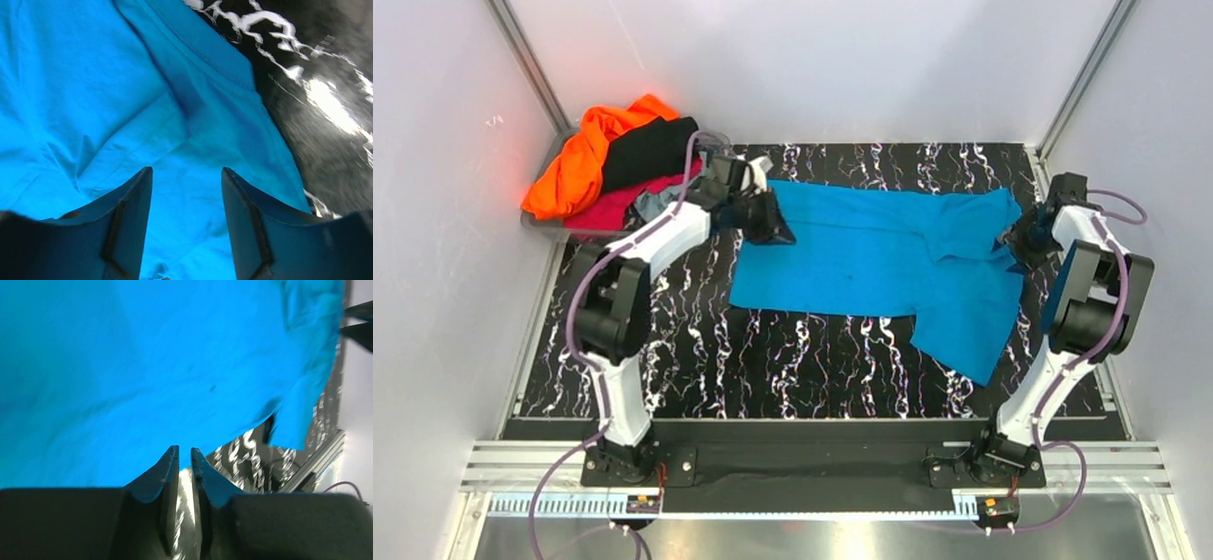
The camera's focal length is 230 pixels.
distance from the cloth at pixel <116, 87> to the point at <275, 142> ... 121 mm.
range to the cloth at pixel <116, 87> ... 170 mm.
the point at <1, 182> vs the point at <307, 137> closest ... The point at <307, 137>.
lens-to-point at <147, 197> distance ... 128 mm.
